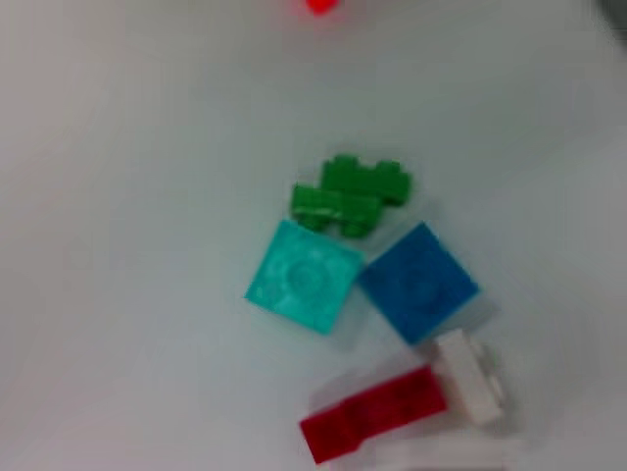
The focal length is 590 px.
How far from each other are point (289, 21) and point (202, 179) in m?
0.068

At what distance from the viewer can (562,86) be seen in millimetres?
223

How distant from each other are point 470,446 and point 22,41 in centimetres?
21.9

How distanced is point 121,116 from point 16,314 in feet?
0.261

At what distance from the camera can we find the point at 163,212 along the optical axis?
0.706 ft

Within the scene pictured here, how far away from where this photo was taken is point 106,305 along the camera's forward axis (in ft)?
0.692

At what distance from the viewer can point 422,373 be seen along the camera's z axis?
0.654 ft

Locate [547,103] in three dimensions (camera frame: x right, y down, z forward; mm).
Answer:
(84, -50, 222)

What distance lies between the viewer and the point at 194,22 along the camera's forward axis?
8.81 inches

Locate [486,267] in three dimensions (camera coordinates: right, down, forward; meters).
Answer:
(0.060, 0.010, 0.215)

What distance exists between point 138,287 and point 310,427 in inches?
3.05

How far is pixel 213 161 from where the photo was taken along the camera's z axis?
0.218m

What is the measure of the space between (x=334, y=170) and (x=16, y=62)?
126mm

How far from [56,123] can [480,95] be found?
0.156 m

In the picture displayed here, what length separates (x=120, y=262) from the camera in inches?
8.38

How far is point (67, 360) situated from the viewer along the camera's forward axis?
20.8 cm

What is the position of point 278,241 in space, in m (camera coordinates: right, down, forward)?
(-0.014, 0.001, 0.204)

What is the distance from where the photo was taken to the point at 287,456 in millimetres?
206
